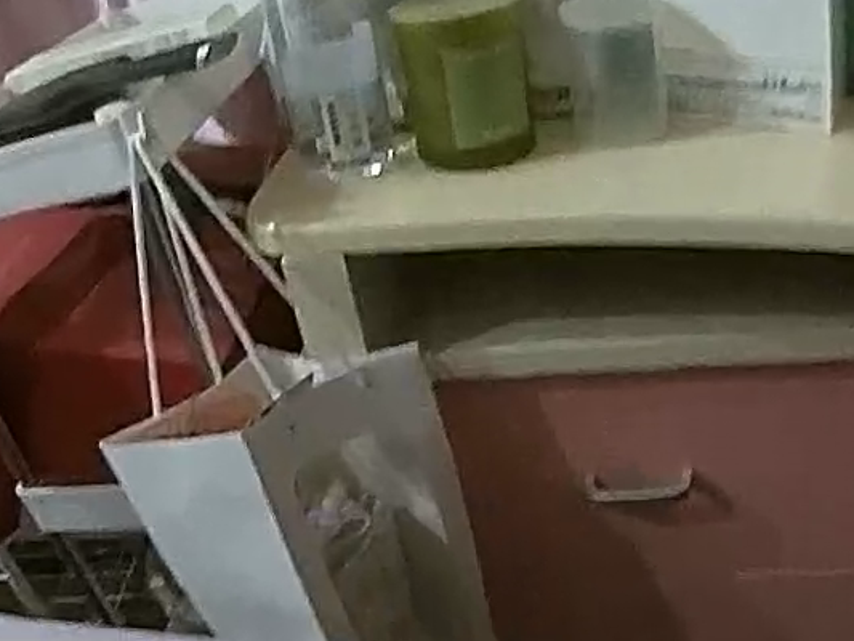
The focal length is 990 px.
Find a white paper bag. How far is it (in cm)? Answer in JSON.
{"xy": [242, 475], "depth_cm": 52.9}
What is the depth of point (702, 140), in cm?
53.4
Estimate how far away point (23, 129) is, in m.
0.58
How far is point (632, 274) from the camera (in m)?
0.59
